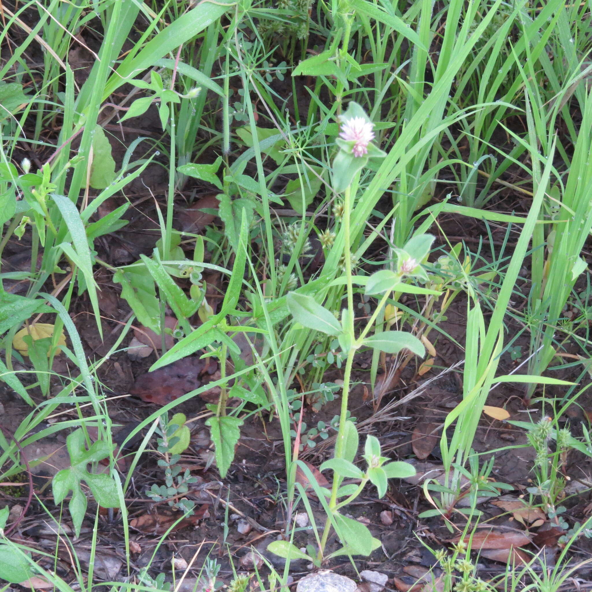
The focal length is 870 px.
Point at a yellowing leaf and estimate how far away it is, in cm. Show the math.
Location: (35, 336)
Edge pixels: (12, 341), (63, 331)
Size in pixels = √((63 - 12)² + (341 - 331)²) = 52 px
Real size ≈ 4.0 cm
Depth = focal length · real size / size in pixels = 870 · 4.0 / 52 = 66.9 cm
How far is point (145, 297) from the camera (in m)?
0.68
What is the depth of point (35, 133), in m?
0.75
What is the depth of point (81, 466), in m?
0.58
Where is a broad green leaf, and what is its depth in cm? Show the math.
Location: (80, 250)
Edge pixels: (63, 196), (101, 336)
Size in pixels = √((101 - 63)² + (336 - 196)²) = 145 px
Real size ≈ 9.7 cm
Depth = focal length · real size / size in pixels = 870 · 9.7 / 145 = 58.2 cm
